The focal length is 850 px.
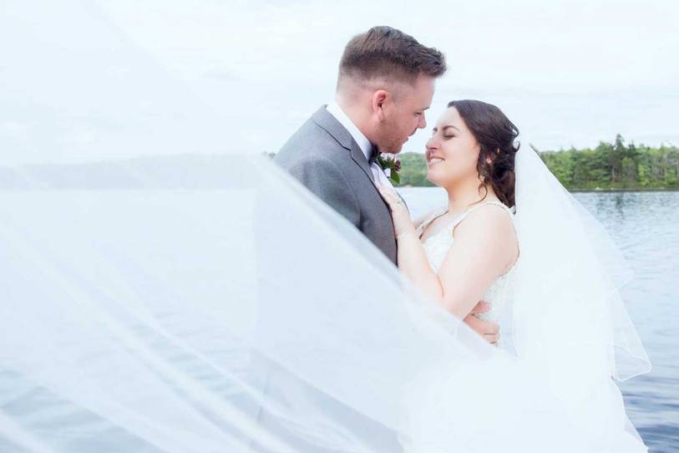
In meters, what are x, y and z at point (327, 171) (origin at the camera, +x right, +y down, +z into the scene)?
(-0.04, -0.19, 2.92)

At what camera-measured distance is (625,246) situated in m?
30.8

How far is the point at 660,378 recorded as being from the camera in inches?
475

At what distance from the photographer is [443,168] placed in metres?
3.93

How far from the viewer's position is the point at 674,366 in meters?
12.9

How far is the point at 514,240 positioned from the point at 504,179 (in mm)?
331

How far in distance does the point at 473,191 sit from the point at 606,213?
51.3m

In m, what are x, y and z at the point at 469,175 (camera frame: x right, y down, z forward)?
(0.60, -0.23, 3.94)

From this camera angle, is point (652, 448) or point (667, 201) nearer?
point (652, 448)

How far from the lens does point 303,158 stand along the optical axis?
9.73ft

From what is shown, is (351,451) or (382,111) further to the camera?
(382,111)

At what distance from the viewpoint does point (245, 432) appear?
2.06 m

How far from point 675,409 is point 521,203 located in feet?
25.1

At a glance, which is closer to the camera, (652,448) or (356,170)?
(356,170)

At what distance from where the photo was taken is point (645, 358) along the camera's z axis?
4107 millimetres

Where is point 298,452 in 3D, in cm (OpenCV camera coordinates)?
(-11, 58, 220)

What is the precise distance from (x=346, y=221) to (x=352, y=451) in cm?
68

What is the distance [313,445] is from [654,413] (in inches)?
359

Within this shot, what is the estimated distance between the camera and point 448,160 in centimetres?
392

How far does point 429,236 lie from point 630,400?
795 cm

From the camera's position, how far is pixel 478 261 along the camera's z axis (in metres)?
3.51

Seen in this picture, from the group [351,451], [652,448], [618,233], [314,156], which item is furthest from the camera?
[618,233]

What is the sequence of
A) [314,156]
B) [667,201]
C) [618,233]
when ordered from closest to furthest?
[314,156], [618,233], [667,201]
